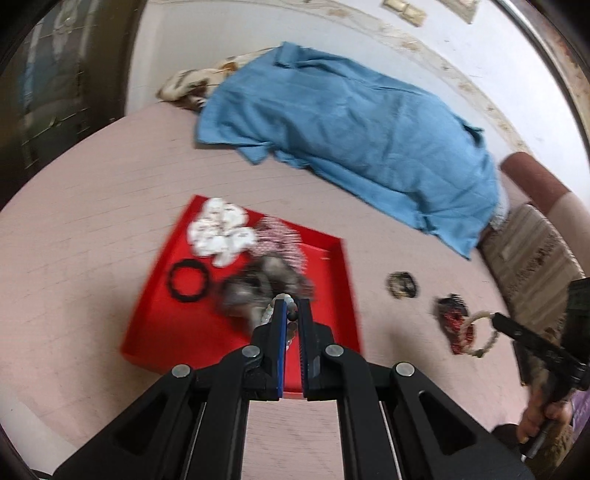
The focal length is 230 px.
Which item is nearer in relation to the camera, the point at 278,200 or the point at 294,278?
the point at 294,278

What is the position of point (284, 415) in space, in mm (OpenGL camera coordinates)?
(-8, -163, -176)

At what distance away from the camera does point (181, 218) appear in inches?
10.01

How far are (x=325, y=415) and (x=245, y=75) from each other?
0.780m

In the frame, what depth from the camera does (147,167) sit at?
0.349 m

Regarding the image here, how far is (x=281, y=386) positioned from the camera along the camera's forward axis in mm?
67

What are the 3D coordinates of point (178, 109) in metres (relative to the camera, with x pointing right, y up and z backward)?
(-0.355, 0.429, -0.541)

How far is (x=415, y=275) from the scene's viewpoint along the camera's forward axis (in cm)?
42.4

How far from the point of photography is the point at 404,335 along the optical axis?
0.995ft

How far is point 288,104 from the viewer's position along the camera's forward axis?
0.495 metres

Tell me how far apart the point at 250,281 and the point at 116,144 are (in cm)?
48.0

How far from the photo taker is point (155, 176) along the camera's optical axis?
340mm

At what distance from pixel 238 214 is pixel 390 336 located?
0.279 metres

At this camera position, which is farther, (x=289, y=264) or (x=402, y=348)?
(x=402, y=348)

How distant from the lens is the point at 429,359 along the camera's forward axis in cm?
28.2

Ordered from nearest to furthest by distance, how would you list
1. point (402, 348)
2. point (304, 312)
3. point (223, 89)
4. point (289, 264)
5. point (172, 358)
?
point (304, 312) → point (172, 358) → point (289, 264) → point (402, 348) → point (223, 89)

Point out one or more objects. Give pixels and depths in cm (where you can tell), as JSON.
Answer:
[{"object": "red tray", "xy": [177, 332], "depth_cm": 19.1}, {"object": "checked scrunchie", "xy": [280, 236], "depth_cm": 30.0}, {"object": "striped cushion", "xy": [535, 266]}, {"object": "black hair tie", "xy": [187, 281]}, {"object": "grey-black scrunchie", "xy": [258, 288], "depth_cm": 21.6}, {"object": "white scrunchie", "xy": [219, 230], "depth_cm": 27.0}]

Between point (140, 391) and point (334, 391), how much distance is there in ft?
0.612
